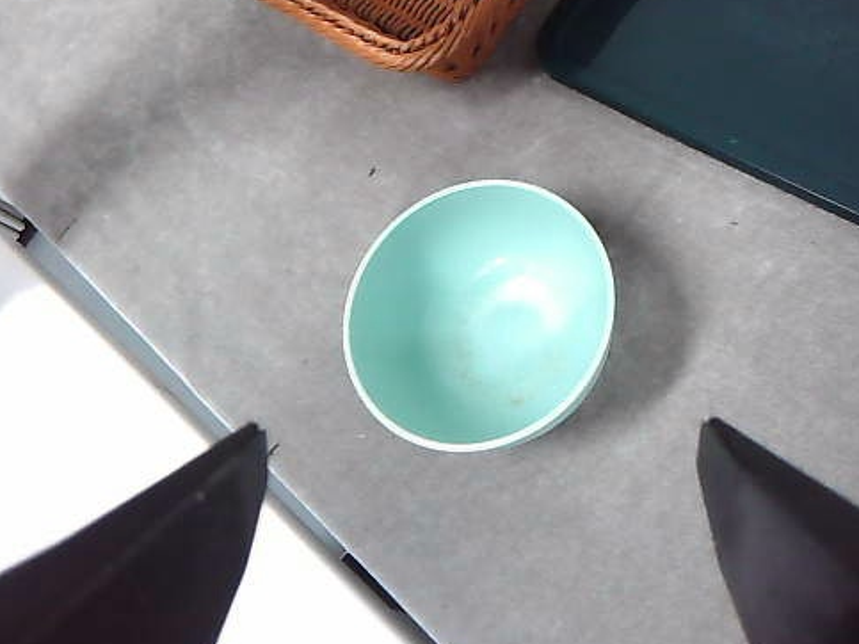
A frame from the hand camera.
Q1. Which border of the frame, left or right, lies furthest from the dark tray at [826, 34]?
A1. left

Q2. Which side of the frame, right or left, holds the dark tray at [826, 34]?
A2. right

